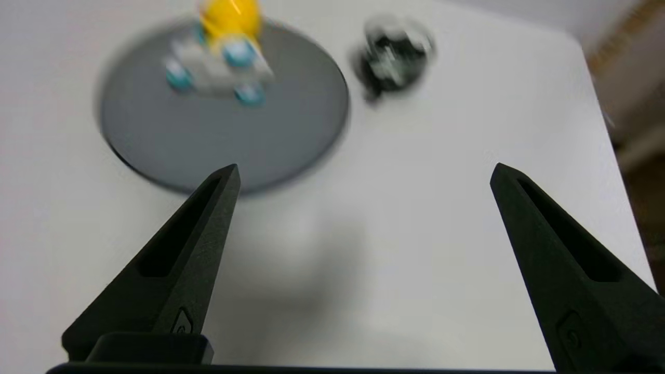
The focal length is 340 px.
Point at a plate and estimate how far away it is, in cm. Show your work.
Position in the image: (208, 135)
Opposite edges: (98, 109), (348, 104)
Apparent size = √((348 − 98)² + (109 − 104)²) = 250 px
Actual size ≈ 21.5 cm
Depth = focal length × actual size / apparent size = 340 × 21.5 / 250 = 29.2 cm
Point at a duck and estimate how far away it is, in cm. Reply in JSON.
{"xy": [234, 18], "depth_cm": 32.7}
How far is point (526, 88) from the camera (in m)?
0.433
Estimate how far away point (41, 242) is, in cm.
22.9
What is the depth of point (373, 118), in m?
0.356
